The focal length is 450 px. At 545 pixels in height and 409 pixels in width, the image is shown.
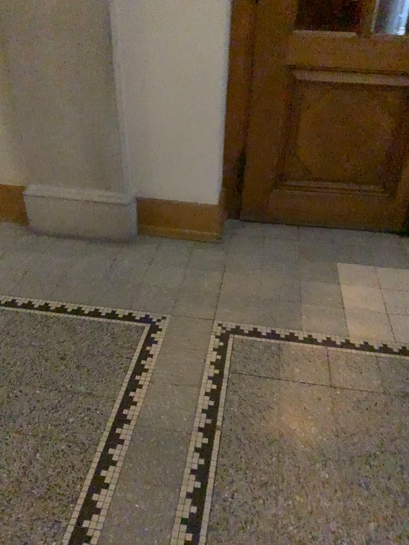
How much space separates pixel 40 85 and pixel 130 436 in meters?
1.70

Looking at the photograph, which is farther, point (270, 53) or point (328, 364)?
point (270, 53)

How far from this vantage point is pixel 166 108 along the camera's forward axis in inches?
90.2

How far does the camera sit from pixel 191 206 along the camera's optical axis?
2.58 m

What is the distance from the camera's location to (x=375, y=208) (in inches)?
106

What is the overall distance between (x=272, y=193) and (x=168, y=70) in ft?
3.15

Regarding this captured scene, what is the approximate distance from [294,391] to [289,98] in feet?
5.09

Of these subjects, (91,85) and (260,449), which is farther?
(91,85)

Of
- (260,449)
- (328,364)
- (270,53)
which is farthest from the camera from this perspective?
(270,53)

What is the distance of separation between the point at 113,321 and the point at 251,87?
143 centimetres

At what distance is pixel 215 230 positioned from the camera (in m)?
2.62

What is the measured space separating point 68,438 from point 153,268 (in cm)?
107

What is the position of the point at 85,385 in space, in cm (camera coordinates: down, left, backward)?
(46, 46, -174)

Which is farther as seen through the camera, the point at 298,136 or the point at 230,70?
the point at 298,136

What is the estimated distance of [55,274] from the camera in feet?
7.70

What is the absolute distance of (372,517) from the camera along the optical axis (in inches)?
53.3

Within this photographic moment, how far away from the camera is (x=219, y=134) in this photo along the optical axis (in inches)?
94.6

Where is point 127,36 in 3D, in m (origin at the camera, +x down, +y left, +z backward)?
(-1.09, 0.36, -2.12)

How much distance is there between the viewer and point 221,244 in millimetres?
2641

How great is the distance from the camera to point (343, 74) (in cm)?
232

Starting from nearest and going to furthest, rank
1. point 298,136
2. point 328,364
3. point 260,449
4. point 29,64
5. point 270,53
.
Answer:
1. point 260,449
2. point 328,364
3. point 29,64
4. point 270,53
5. point 298,136

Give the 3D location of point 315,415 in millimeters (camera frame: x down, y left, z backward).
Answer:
(544, -408, -1649)

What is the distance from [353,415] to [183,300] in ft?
3.04
